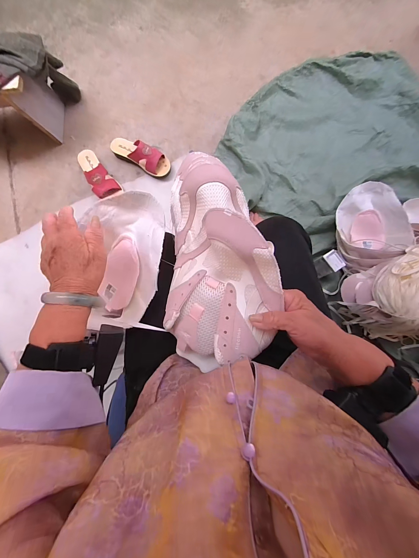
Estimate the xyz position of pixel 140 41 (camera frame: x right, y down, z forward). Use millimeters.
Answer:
(-274, -947, 963)

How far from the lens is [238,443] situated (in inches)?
7.92

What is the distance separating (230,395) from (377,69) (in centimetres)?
121.4

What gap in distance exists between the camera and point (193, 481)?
0.567 ft

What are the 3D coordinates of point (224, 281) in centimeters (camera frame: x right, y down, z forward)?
(1.9, 0.3, 30.4)

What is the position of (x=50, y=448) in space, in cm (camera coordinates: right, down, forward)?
(-14.7, 15.8, 22.4)

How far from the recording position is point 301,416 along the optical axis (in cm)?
24.0

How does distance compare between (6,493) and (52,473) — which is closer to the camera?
(6,493)

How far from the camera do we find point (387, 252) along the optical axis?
651 mm

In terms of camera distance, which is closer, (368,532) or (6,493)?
(368,532)

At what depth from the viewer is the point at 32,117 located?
2.551 feet

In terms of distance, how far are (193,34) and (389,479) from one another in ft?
4.53

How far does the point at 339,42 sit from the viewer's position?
2.939 ft

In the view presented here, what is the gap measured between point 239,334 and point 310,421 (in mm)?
113

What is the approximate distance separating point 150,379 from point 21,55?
91.0cm

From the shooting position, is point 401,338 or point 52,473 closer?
point 52,473

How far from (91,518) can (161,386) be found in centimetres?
17.7

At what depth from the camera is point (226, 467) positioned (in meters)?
0.18

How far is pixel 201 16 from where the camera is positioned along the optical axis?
965 mm

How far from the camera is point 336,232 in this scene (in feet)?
2.44

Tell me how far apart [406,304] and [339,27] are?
104.6cm

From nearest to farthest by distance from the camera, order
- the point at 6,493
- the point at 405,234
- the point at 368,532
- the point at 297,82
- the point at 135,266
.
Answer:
the point at 368,532
the point at 6,493
the point at 135,266
the point at 405,234
the point at 297,82

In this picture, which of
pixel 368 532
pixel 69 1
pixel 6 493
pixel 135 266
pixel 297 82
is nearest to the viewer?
pixel 368 532
